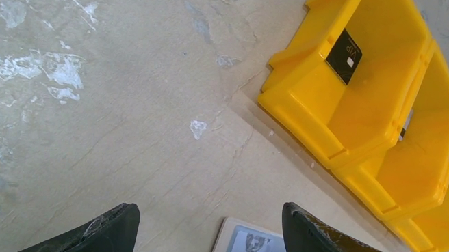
The approach depth from the fingertips to the black card at x=343, y=59 is about 24.8 cm.
Relative to the jaws, the side-to-side position of the black card at x=343, y=59 is 15.3 cm right.
